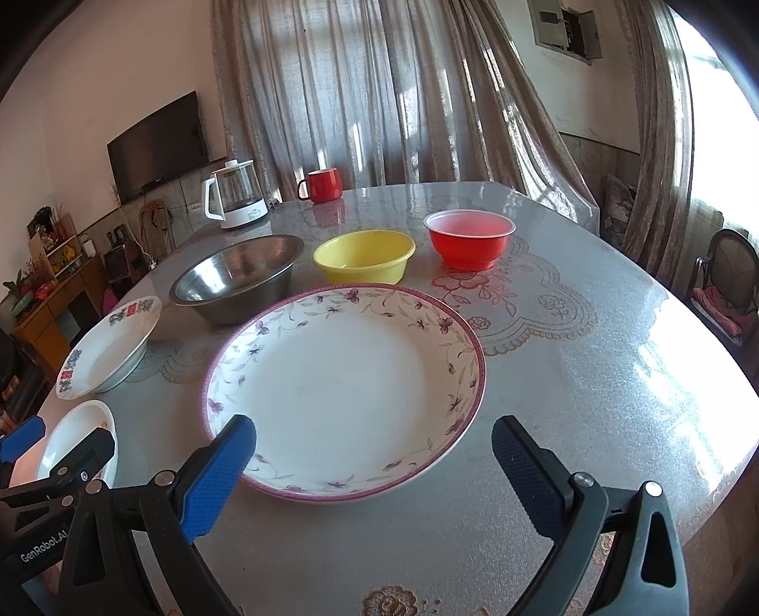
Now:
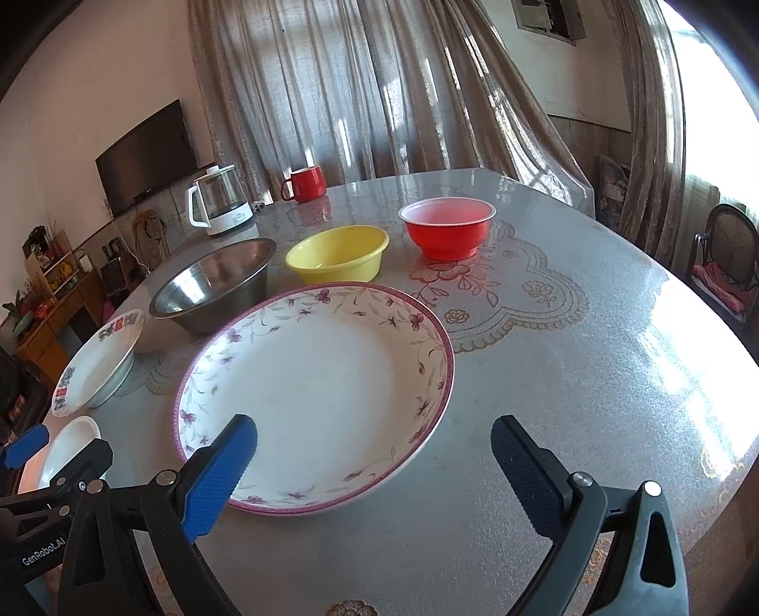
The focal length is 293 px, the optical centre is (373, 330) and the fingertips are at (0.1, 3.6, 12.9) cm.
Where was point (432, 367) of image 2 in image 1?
[462, 367]
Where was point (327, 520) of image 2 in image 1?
[364, 509]
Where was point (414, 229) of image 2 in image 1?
[439, 238]
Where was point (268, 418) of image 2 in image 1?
[299, 410]
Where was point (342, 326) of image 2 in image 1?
[371, 326]
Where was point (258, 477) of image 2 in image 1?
[294, 467]
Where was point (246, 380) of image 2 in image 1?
[275, 373]
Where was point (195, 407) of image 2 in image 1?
[222, 396]
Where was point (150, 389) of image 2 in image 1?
[166, 377]
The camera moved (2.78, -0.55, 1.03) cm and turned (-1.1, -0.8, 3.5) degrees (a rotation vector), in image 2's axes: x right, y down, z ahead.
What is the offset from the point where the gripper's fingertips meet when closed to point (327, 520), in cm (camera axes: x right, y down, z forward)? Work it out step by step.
Same point in image 1: (364, 509)
Lens distortion: too large to triangulate
Depth ≈ 13.1 cm
Right of the camera ≈ -2.5 cm
Down from the camera ≈ 10.2 cm
Offset = (right, down, depth) - fingertips = (-2.5, 10.2, 13.1) - (0.1, 3.6, 12.9) = (-2.6, 6.6, 0.2) cm
If I closed now, would that point be between the fingertips? no
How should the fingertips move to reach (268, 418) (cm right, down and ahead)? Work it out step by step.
Same point in image 1: (299, 410)
Lens distortion: too large to triangulate
Depth ≈ 18.6 cm
Right of the camera ≈ -7.2 cm
Down from the camera ≈ 6.1 cm
Offset = (right, down, depth) - fingertips = (-7.2, 6.1, 18.6) - (0.1, 3.6, 12.9) = (-7.3, 2.5, 5.7) cm
If I closed now, would that point be between the fingertips? no
